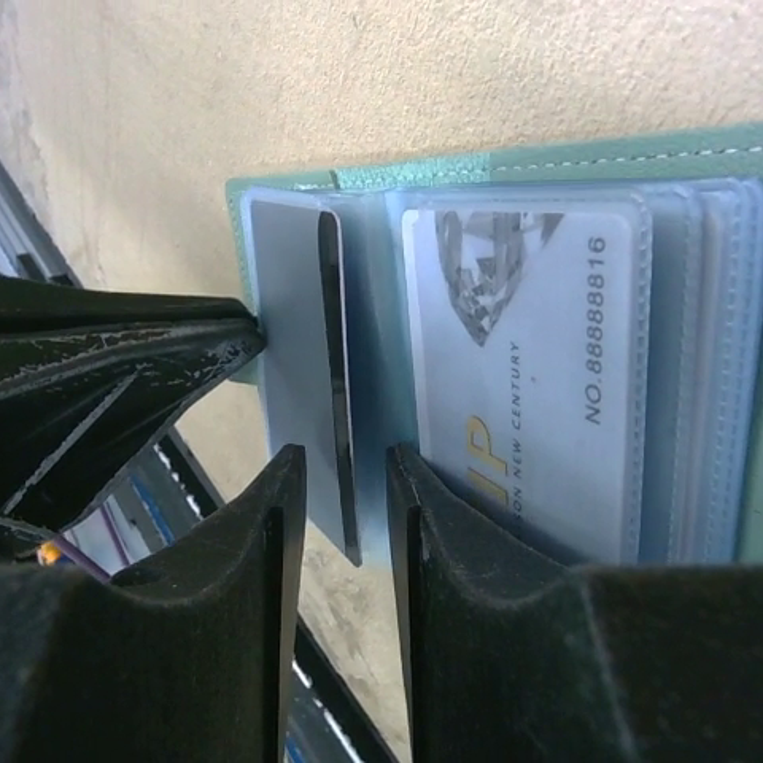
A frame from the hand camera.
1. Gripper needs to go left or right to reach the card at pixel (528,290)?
right
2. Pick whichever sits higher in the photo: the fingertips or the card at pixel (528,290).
the card at pixel (528,290)
